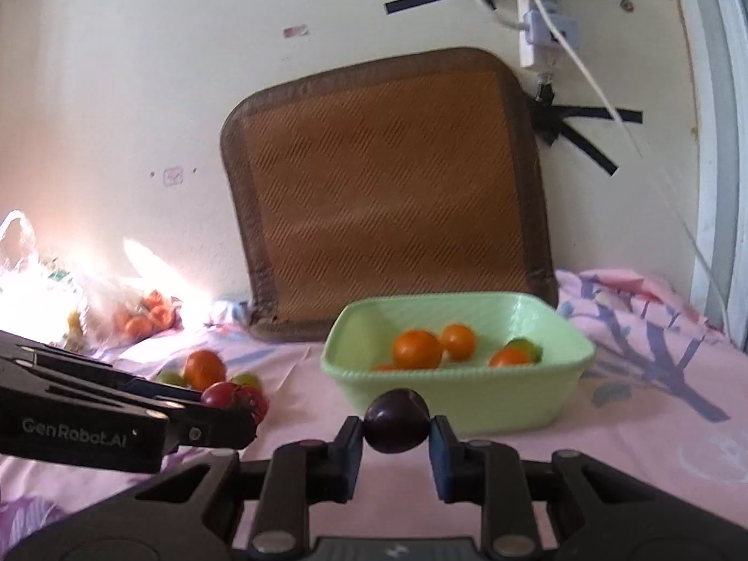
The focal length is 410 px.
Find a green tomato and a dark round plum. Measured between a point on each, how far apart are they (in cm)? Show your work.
Green tomato: pixel (519, 343), depth ≈ 31.3 cm
Dark round plum: pixel (398, 417), depth ≈ 13.6 cm
Difference across the image ≈ 10.1 cm
Depth difference = 31.3 − 13.6 = 17.7 cm
Total distance = √(difference across the image² + depth difference²) = √(10.1² + 17.7²) = 20.4 cm
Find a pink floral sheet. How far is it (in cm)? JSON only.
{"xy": [673, 407], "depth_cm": 24.8}
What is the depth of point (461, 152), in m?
0.443
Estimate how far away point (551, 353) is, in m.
0.297
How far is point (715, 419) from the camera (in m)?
0.223
